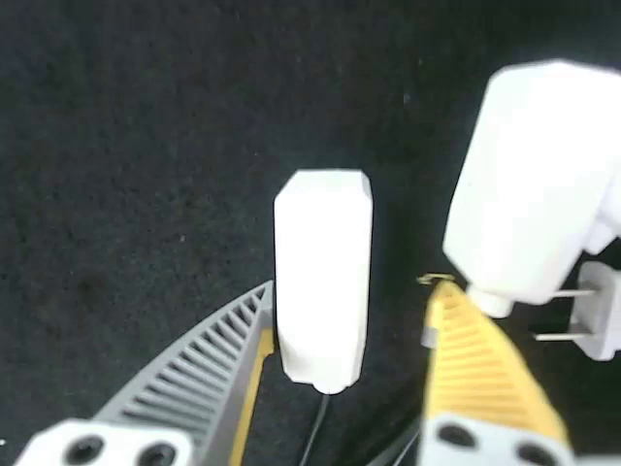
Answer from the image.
From the white plug at column 601, row 313, how far is the narrow white socket block at column 320, row 273 in m?
0.077
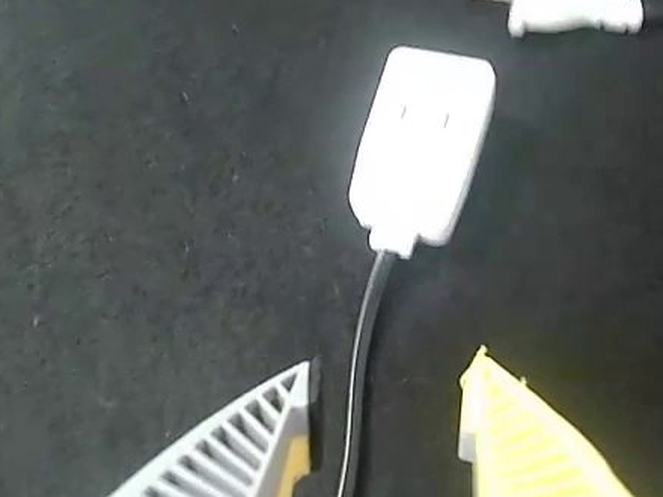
From the loose white two-prong plug at column 561, row 6, how far is the white rectangular outlet socket at column 422, row 148 in m?
0.071
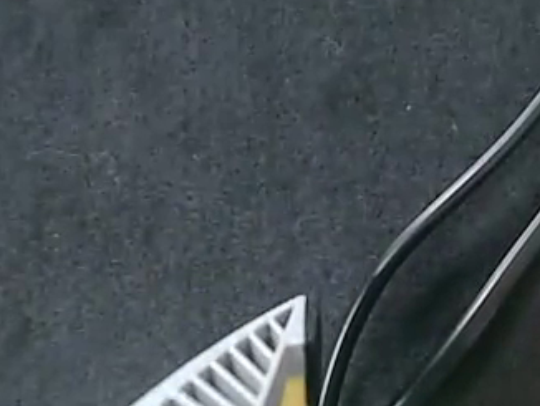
From the point at column 284, row 372, how far is the point at column 282, row 161 in m?
0.056
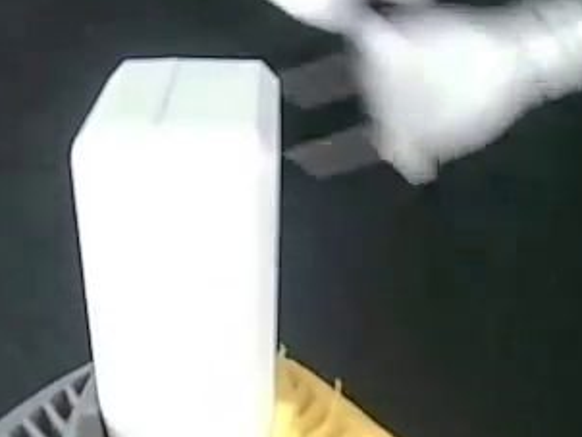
From the point at column 106, row 35, how far is the loose two-prong plug at column 478, row 66 in m?
0.059
